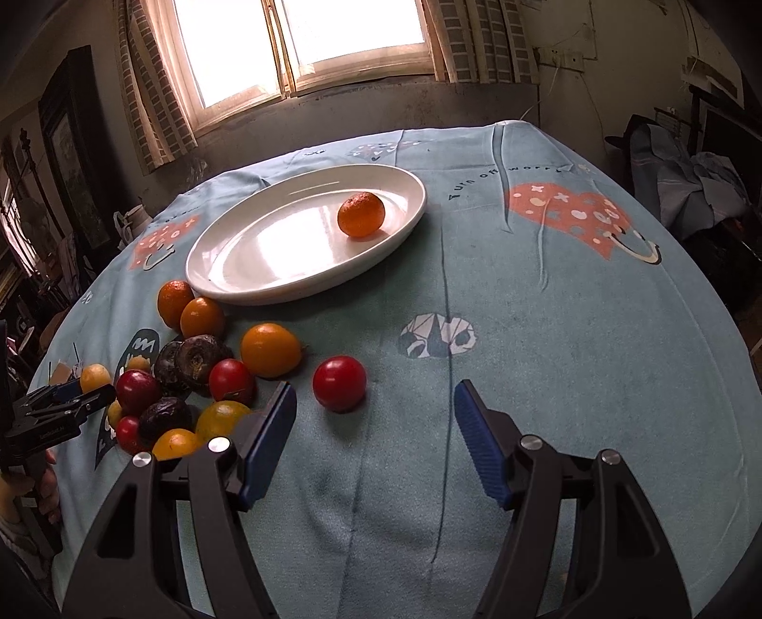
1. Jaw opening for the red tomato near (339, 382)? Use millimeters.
29
